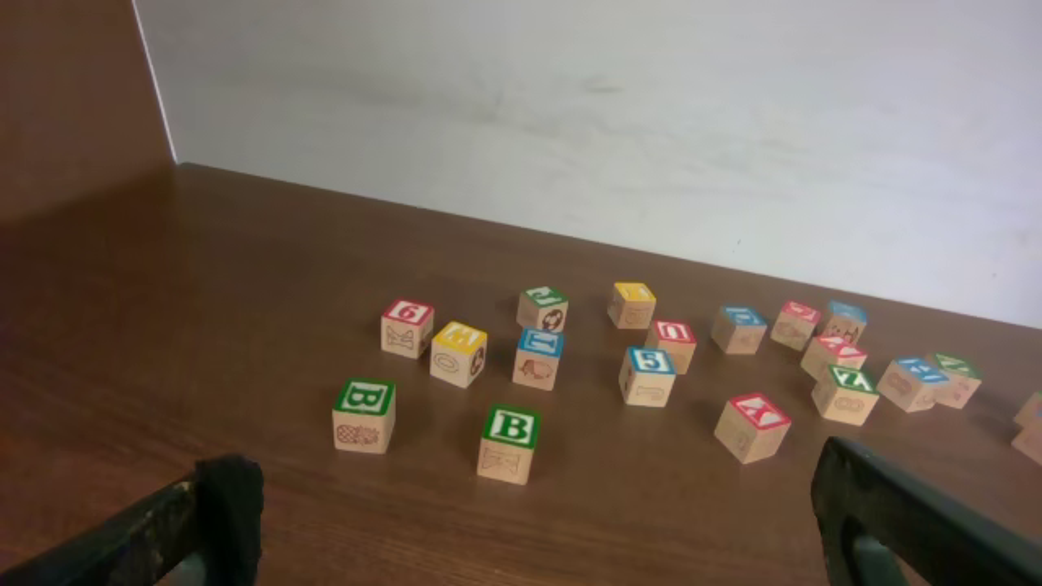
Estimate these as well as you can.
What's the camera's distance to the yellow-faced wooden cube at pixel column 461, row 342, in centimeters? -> Somewhere near 36.5 cm.
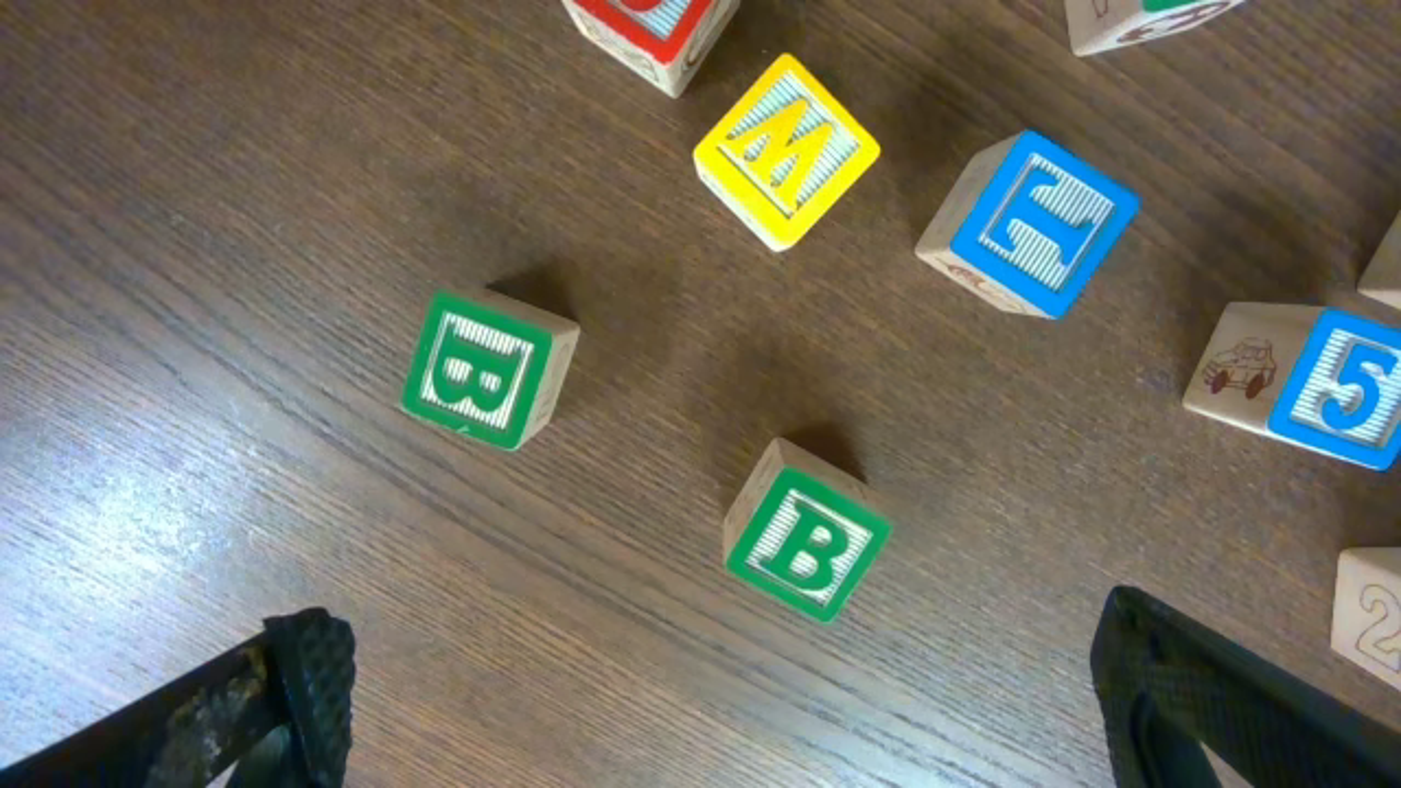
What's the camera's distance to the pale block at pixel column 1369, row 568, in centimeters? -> Somewhere near 18.5 cm.
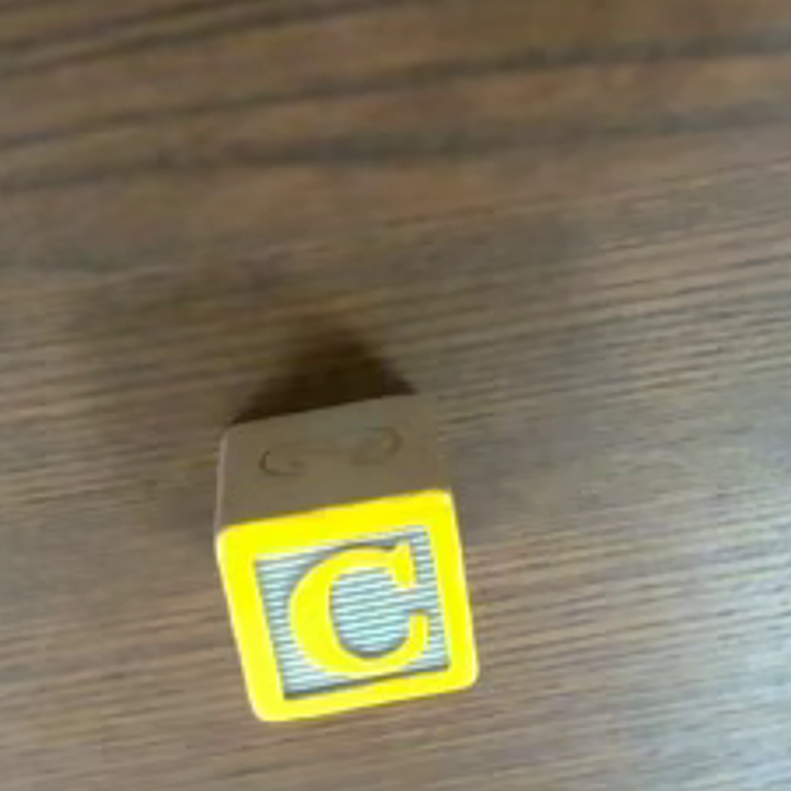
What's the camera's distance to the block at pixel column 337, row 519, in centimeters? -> Somewhere near 13.9 cm.
